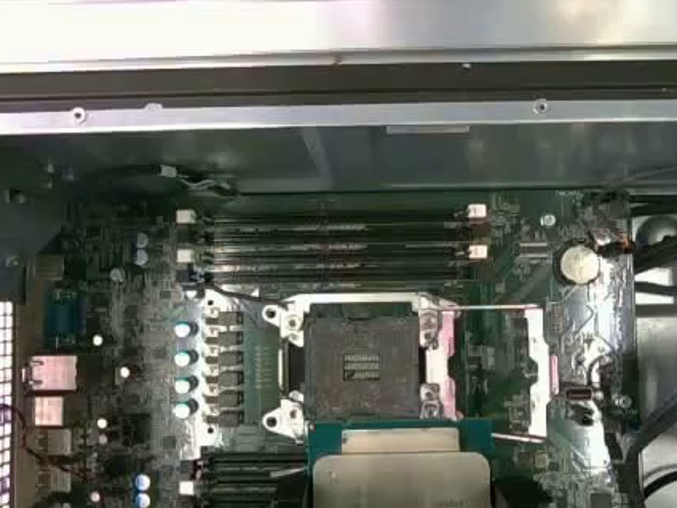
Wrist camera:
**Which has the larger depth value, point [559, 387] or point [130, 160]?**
Point [559, 387].

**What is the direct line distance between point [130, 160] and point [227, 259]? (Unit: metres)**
0.079 m.

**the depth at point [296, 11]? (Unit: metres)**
0.363 m.

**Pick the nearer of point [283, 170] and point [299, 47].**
Point [283, 170].

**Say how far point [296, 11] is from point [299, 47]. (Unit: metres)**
0.021 m.

